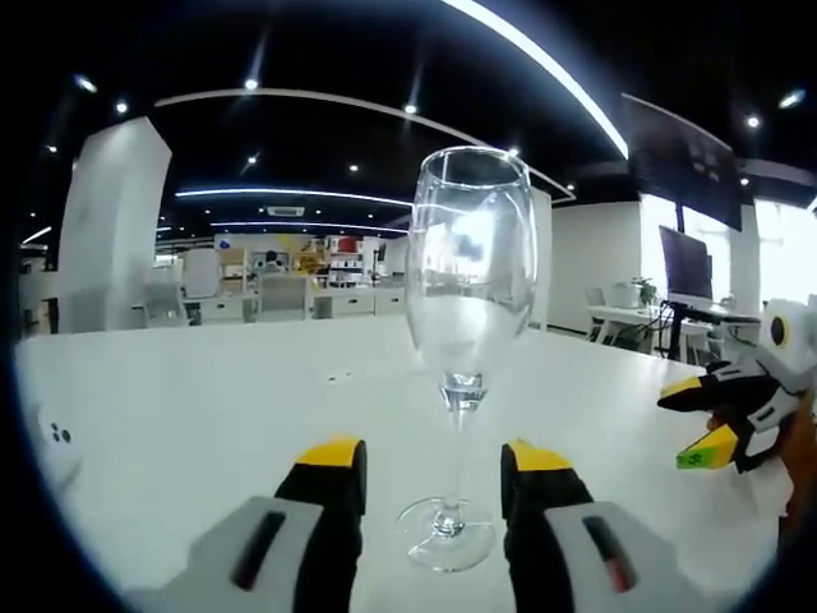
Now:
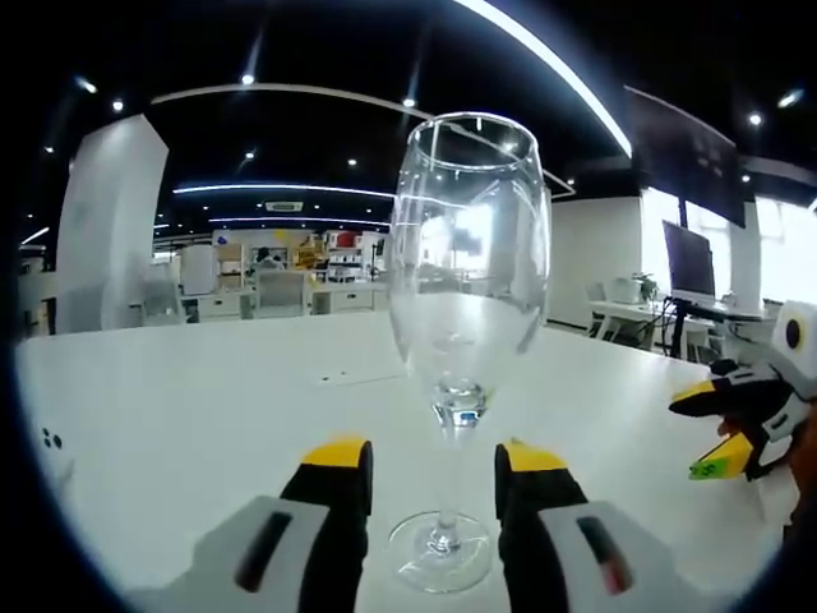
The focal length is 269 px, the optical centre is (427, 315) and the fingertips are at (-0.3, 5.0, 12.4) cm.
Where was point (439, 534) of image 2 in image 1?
[444, 515]
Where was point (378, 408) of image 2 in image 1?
[382, 404]
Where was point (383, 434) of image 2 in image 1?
[388, 428]
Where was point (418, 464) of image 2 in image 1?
[422, 454]
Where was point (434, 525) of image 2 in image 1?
[439, 508]
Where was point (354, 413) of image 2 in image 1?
[358, 411]
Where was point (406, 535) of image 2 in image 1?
[413, 518]
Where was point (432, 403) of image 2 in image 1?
[440, 387]
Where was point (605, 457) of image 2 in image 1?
[602, 452]
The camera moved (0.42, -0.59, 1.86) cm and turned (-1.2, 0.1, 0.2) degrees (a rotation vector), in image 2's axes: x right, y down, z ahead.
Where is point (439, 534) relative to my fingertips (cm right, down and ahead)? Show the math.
Match in image 1: (444, 515)
Lens distortion: too large to triangulate
Estimated depth ~ 13.6 cm
Right of the camera ~ 0.8 cm
Down from the camera ~ 14.7 cm
From the fingertips = (right, down, depth) - fingertips = (0.8, 14.7, 13.6) - (-0.3, 5.0, 12.4) = (1.1, 9.7, 1.2) cm
Would closing now pinch that exact spot? no
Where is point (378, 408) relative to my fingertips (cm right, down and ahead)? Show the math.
Match in image 1: (382, 404)
Lens distortion: small
Corrected for the turn = (382, 404) rotated by (1.2, -0.1, -0.2) degrees = (382, 398)
Shift in y = 398 - 408 = -10 px
Pixels from centre = 398 - 315 = 83 px
Depth = (focal length * move down - pixels from centre * move ahead) / shift = (269 * (-0.59) - 83 * 1.86) / (-10) = (-158.71 - 154.38) / (-10) = -313.09 / (-10) = 31.3 cm
Right of the camera ~ -6.1 cm
Down from the camera ~ 11.4 cm
From the fingertips = (right, down, depth) - fingertips = (-6.1, 11.4, 31.3) - (-0.3, 5.0, 12.4) = (-5.8, 6.4, 18.9) cm
Would closing now pinch that exact spot? no
